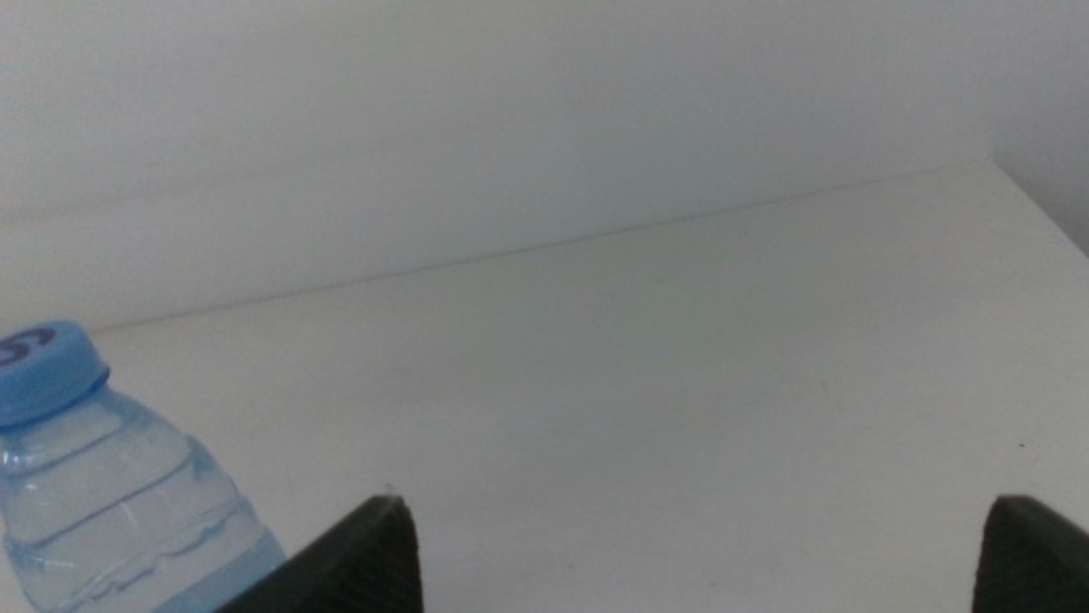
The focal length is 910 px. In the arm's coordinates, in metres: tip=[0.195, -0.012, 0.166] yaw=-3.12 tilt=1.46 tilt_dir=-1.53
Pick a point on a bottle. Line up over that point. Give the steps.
Bottle: at (136, 536)
Going straight down, the gripper lands: below the picture
Gap right in the picture ≈ -0.154 m
Gap up in the picture ≈ 0.099 m
Picture right, in the arm's axes = (cos(yaw), sin(yaw)) = (cos(-3.12), sin(-3.12)) = (-1.000, -0.022)
Picture up, in the arm's axes = (-sin(yaw), cos(yaw)) = (0.022, -1.000)
Move = gap right · picture right + gap up · picture up = -0.154 · (-1.000, -0.022) + 0.099 · (0.022, -1.000) = (0.156, -0.096) m
Target = tip + move = (0.195, -0.012) + (0.156, -0.096) = (0.351, -0.108) m
Distance to move = √(0.156² + (-0.096)²) = 0.183 m
Lined up to begin with (within 0.02 m)? 0.183 ≥ 0.02, so no
